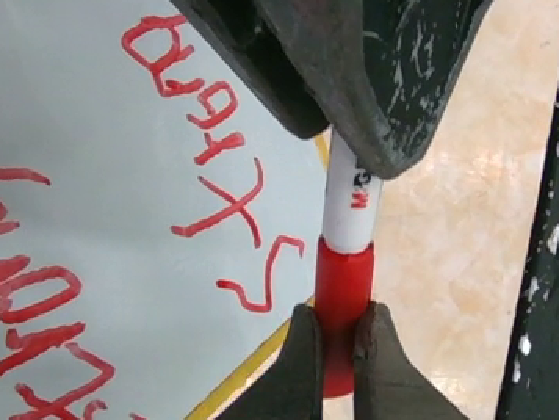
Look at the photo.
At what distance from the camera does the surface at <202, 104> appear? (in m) approx. 0.249 m
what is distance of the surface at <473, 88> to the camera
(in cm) approx. 33.0 cm
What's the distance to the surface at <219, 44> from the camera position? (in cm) approx. 8.9 cm
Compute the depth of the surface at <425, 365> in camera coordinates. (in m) approx. 0.356 m
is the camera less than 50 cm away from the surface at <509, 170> yep
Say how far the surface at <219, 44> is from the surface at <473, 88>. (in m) approx. 0.266 m
